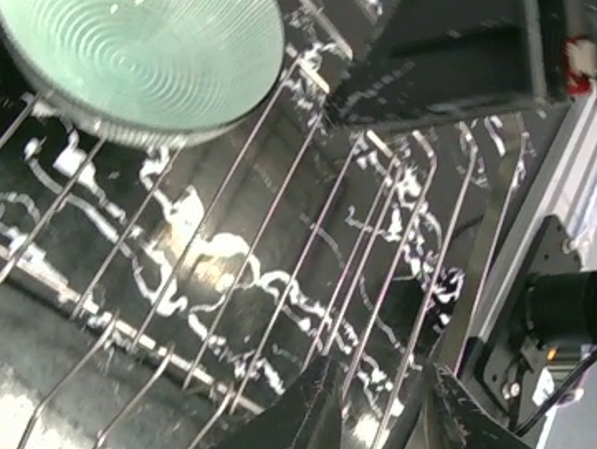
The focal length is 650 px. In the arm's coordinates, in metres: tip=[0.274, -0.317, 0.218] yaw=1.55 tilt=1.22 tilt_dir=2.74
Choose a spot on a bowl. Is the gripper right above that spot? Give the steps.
Bowl: at (138, 20)
Going straight down, the gripper lands at: (59, 388)
Offset right in the picture: about 0.002 m
Offset up in the picture: about 0.166 m
Picture right, in the arm's axes = (cos(yaw), sin(yaw)) = (cos(1.55), sin(1.55)) = (0.021, 1.000)
Picture up, in the arm's axes = (-sin(yaw), cos(yaw)) = (-1.000, 0.021)
Move = offset right * picture right + offset up * picture up = 0.002 * (0.021, 1.000) + 0.166 * (-1.000, 0.021) = (-0.166, 0.005) m
Goal = tip + move = (0.274, -0.317) + (-0.166, 0.005) = (0.108, -0.312) m
Length of the move = sqrt((-0.166)^2 + 0.005^2) = 0.166 m
Lined up (within 0.02 m)? 0.166 >= 0.02, so no
